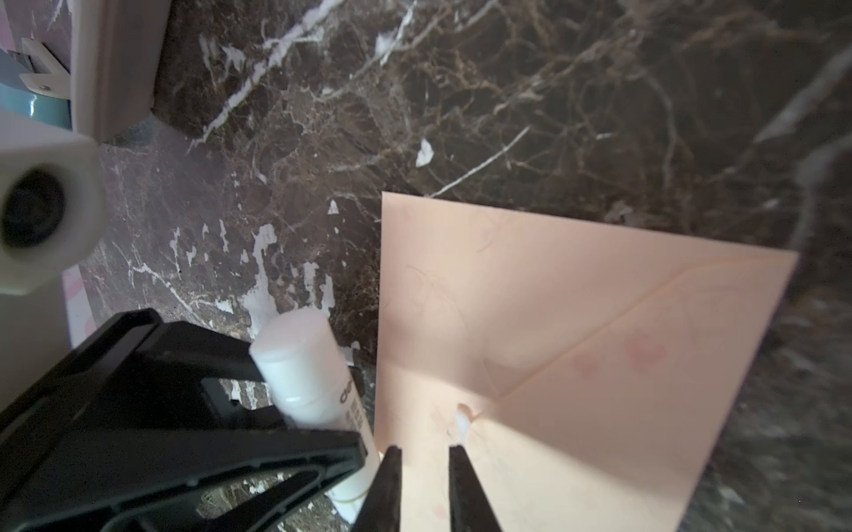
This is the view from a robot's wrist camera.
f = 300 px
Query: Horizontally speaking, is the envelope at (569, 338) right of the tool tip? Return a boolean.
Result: True
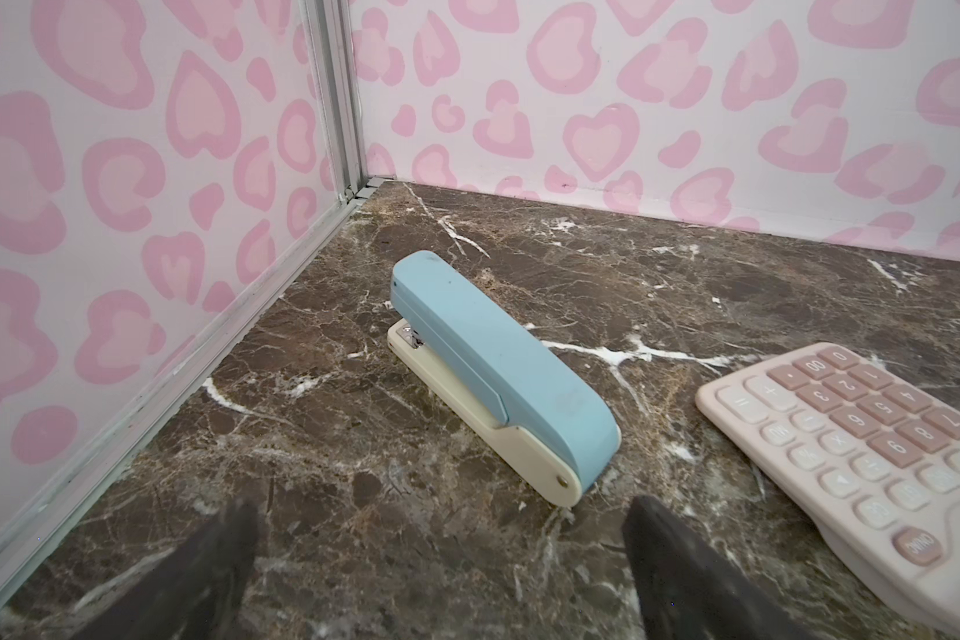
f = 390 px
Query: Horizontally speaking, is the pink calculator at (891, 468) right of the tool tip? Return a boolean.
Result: True
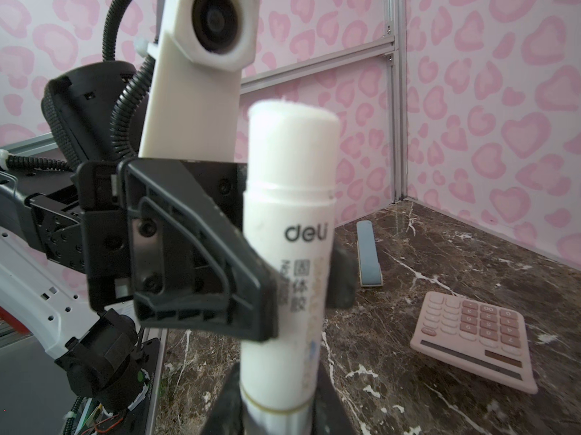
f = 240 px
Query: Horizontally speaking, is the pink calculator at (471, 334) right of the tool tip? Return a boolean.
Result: True
